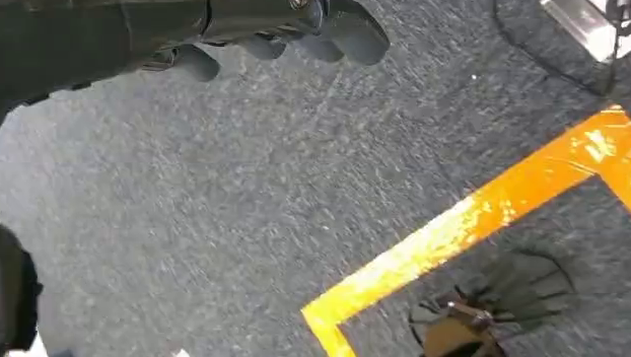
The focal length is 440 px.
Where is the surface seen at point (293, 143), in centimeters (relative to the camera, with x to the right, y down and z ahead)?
(-4.4, -6.6, 83.8)

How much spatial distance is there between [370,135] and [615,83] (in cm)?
33.1

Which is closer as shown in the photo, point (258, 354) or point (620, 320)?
point (620, 320)

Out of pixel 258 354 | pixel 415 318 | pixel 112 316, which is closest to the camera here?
pixel 415 318

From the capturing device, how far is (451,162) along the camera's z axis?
26.31 inches

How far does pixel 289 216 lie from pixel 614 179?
0.521 meters

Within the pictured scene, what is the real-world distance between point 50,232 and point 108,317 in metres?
0.442

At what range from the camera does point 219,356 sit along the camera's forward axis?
1037 mm

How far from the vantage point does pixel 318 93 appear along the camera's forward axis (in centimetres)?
79.5

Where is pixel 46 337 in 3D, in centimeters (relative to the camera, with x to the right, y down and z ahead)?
(-108.1, 63.7, 162.3)

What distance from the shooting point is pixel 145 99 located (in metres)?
1.098

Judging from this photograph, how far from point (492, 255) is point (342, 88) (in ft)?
1.181

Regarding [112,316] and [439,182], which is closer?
[439,182]

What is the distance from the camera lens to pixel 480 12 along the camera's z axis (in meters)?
0.630

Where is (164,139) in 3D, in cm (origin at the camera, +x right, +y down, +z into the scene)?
(-37.8, -9.8, 106.6)

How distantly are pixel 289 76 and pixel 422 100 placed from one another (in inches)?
10.44

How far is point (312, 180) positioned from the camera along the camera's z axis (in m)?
0.821

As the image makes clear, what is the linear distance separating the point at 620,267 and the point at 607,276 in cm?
1.9

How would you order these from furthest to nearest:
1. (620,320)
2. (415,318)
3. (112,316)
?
(112,316), (415,318), (620,320)

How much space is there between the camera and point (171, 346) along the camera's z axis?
1146 mm

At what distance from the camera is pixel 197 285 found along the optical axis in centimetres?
105.6

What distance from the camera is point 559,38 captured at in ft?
1.896

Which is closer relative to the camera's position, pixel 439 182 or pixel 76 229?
pixel 439 182
